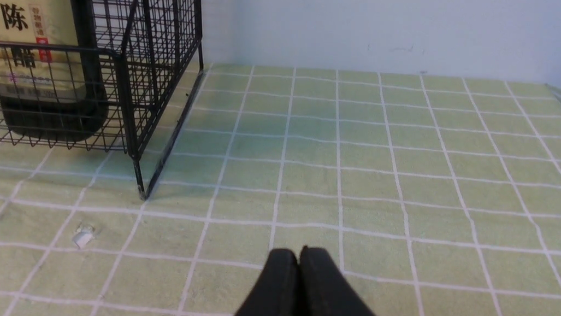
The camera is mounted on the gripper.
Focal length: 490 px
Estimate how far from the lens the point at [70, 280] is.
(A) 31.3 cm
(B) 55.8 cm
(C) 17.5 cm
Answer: (A)
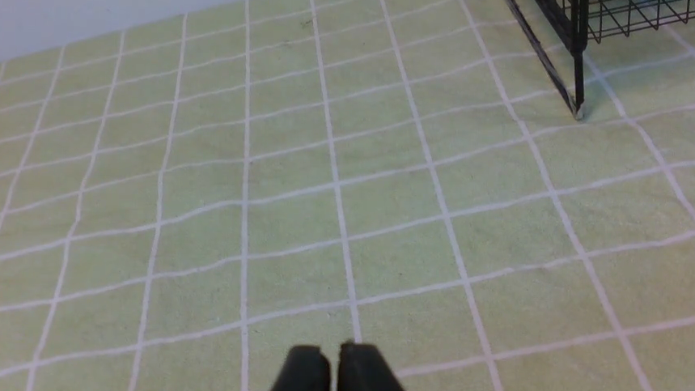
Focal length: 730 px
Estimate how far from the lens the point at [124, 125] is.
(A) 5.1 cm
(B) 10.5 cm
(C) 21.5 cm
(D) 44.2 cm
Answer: (D)
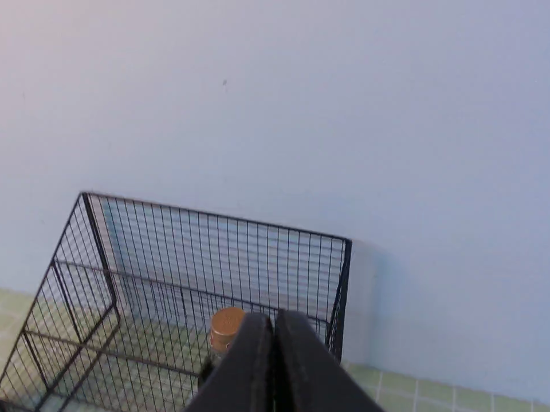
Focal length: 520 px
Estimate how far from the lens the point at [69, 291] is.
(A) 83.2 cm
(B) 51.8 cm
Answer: (A)
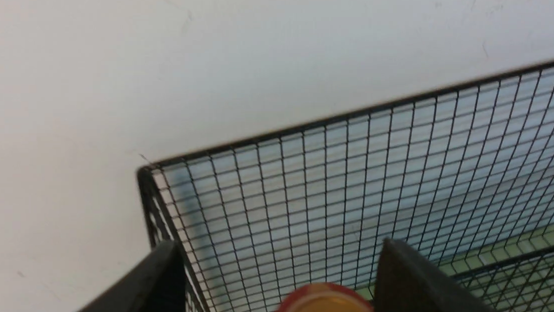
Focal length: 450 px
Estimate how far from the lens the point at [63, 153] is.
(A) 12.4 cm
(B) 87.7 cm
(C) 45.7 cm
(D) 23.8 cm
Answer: (D)
